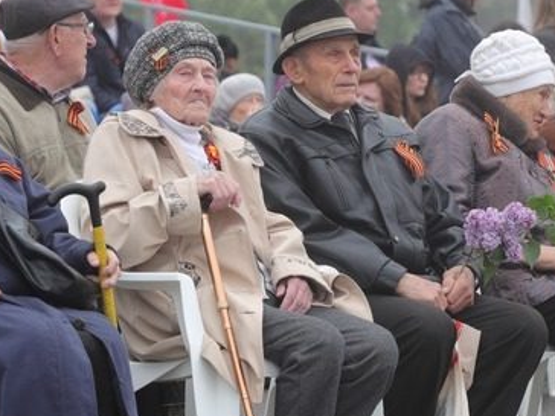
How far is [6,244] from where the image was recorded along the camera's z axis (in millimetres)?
10465

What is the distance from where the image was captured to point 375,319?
12.4 m

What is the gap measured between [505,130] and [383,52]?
13.7 m

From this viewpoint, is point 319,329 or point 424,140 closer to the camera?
point 319,329

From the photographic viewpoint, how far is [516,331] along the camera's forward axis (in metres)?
12.7

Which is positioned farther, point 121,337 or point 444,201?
point 444,201

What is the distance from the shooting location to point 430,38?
22108 mm

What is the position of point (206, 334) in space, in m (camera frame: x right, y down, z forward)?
(-0.21, 0.37, 11.36)

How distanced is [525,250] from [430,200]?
428 millimetres

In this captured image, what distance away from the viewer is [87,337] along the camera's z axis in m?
10.4

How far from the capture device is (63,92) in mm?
13217

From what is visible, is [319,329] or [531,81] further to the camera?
[531,81]

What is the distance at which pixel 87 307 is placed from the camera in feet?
35.9

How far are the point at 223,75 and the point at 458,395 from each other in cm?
1142

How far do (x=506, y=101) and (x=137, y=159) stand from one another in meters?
2.55

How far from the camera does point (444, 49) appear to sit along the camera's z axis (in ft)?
72.0

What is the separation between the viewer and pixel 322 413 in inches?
454

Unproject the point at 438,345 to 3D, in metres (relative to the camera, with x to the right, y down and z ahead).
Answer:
(0.51, 0.43, 12.26)

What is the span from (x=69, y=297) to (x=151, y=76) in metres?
1.69

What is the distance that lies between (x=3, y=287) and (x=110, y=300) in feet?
2.06

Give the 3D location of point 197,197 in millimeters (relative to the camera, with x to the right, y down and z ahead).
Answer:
(-237, -32, 11510)
